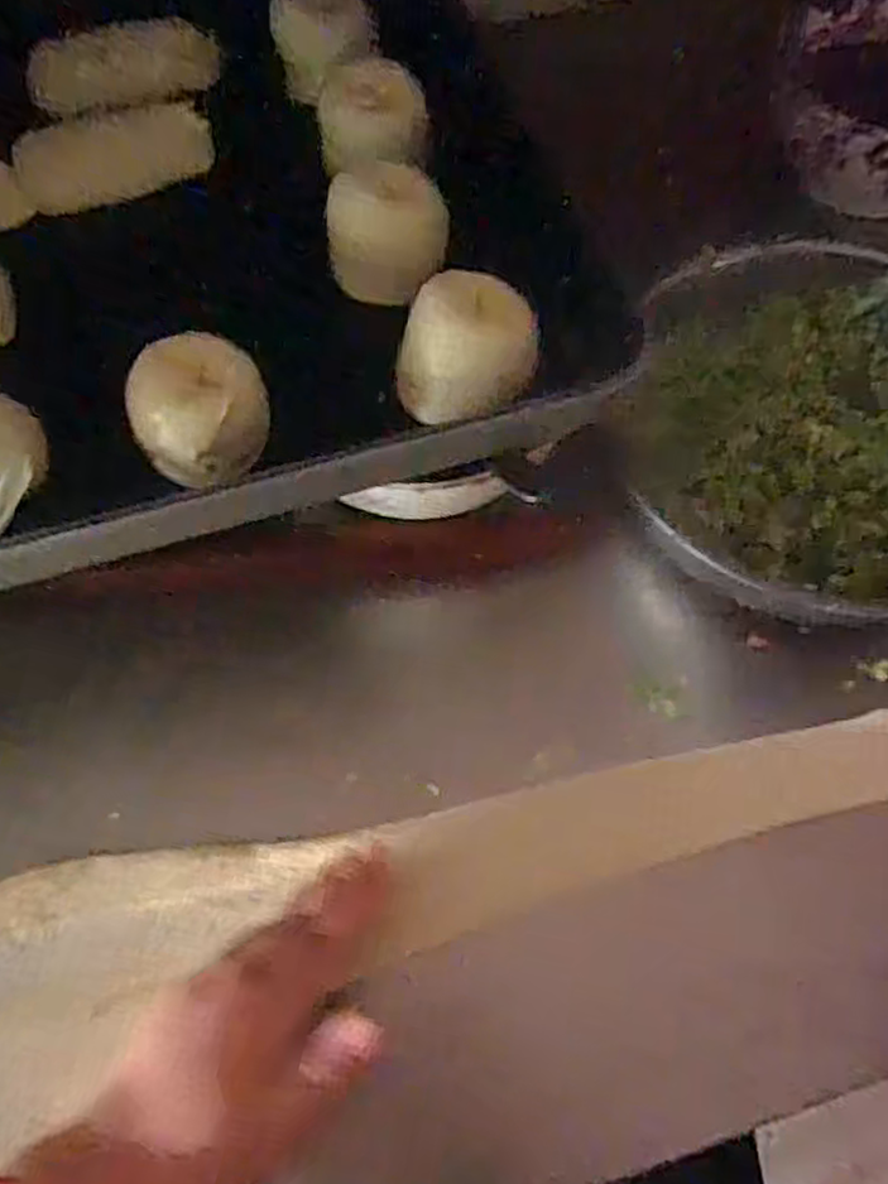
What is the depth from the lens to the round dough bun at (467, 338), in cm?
38.6
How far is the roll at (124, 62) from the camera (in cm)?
53.3
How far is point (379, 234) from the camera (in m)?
0.399
